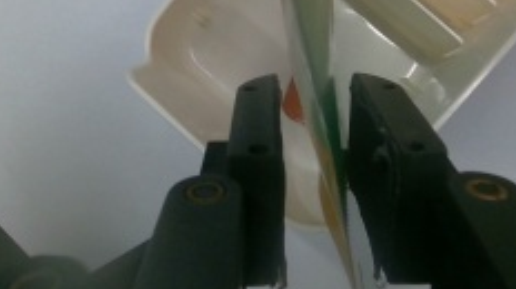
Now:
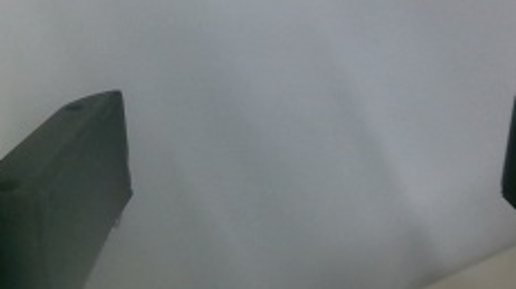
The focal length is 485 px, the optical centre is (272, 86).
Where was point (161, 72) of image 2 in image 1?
out of view
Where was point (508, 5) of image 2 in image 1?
out of view
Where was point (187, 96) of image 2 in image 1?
out of view
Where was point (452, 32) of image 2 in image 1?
out of view
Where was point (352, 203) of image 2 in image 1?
out of view
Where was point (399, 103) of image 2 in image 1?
out of view
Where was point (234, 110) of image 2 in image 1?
out of view
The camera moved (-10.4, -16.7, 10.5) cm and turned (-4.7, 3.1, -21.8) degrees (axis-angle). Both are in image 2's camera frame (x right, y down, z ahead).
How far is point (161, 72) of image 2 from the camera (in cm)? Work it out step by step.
In image 1: out of view, so can't triangulate
Estimated depth ≈ 19.9 cm
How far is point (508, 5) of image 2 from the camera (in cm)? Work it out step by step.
In image 1: out of view, so can't triangulate
Estimated depth ≈ 19.3 cm
